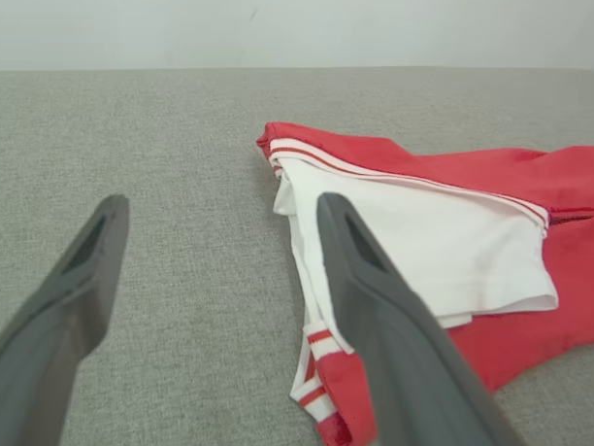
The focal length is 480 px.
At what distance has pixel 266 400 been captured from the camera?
0.687 ft

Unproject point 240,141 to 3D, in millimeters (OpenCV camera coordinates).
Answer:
(-41, -59, 340)

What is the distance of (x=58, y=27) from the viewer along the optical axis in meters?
0.562

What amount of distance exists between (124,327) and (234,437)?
0.067 meters

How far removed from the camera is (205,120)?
0.355m

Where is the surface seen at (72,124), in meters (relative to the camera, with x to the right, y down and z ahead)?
(-0.164, -0.071, 0.324)

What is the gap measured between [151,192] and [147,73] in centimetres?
18.8

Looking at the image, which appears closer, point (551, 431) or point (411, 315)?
point (411, 315)

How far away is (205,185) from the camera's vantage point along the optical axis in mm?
294

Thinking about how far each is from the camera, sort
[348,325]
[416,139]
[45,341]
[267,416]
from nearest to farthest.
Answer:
[45,341], [348,325], [267,416], [416,139]

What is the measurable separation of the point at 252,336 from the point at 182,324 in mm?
33

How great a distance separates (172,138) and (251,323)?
158 mm

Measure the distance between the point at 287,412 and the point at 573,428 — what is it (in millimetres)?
125

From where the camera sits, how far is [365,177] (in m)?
0.277

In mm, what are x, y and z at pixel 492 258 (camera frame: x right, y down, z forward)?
(96, 17, 261)

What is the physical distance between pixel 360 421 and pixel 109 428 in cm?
9.6

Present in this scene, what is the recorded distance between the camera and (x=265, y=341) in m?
0.227

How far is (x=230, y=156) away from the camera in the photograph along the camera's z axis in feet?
1.055

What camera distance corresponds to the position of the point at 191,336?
0.722 feet

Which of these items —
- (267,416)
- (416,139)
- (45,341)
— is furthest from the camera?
(416,139)

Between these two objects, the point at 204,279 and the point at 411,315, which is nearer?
the point at 411,315

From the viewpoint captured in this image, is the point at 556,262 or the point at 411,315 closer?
the point at 411,315

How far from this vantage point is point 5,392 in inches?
2.37
